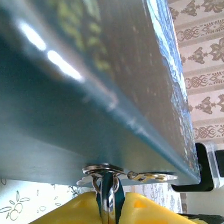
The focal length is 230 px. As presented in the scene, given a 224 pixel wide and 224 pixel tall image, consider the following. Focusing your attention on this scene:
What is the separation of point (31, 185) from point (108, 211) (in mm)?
62

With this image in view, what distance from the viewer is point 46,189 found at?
0.128m

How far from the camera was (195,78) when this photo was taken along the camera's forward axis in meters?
0.639

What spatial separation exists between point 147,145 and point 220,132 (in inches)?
23.75

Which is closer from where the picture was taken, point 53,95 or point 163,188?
point 53,95

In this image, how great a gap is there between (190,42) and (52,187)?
0.629 meters

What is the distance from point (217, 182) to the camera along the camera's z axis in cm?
18.3

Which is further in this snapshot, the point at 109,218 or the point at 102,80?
the point at 109,218

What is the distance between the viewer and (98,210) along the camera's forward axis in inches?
2.95

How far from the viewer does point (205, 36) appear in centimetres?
64.0

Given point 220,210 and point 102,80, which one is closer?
point 102,80

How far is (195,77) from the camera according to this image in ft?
2.094

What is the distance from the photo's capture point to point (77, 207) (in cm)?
7.6

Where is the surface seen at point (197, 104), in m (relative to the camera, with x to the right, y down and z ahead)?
(0.235, -0.021, 0.628)

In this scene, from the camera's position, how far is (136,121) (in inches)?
2.03

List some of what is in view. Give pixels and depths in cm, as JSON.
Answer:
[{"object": "metal hasp", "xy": [104, 171], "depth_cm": 8.2}, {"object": "tiny teal padlock", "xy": [109, 212], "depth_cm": 7.2}]

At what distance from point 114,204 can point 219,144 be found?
0.598 meters

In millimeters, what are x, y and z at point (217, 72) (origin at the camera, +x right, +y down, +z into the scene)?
(283, -105, 618)
